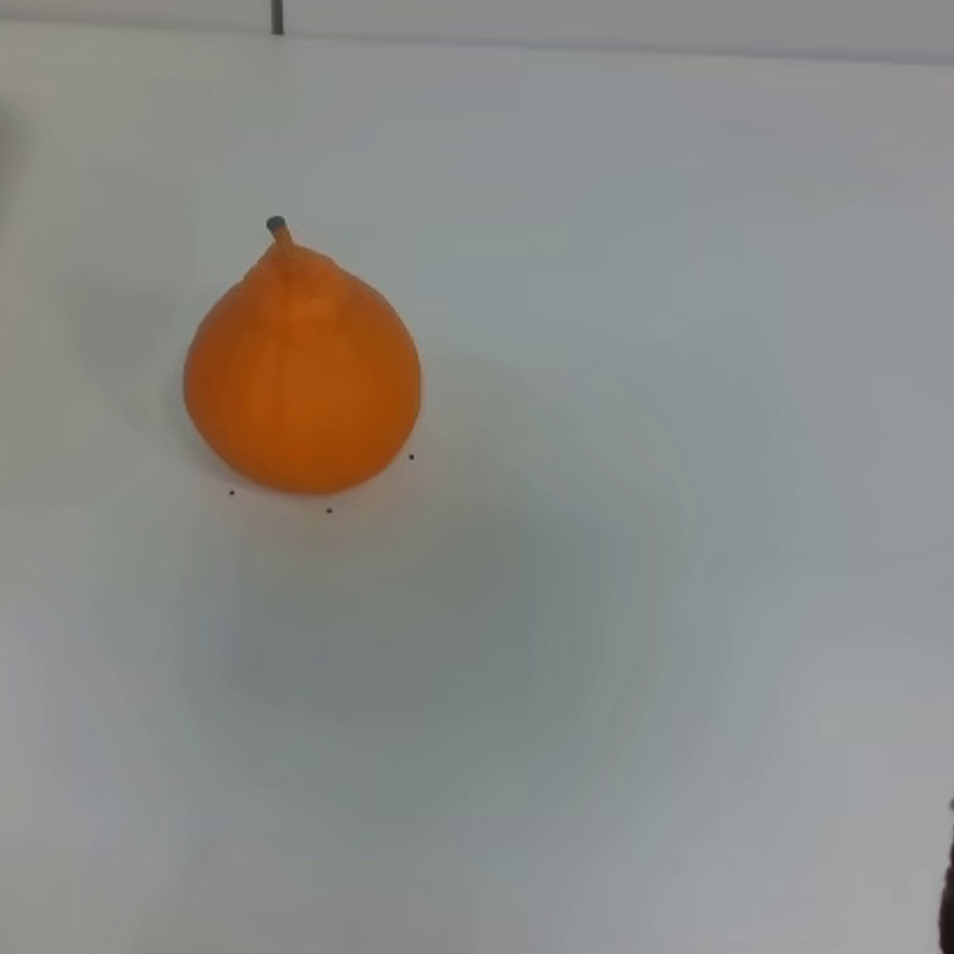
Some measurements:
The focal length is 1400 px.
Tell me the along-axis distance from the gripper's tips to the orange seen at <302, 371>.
13.5 inches.
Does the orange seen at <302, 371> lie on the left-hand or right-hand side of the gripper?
Left.
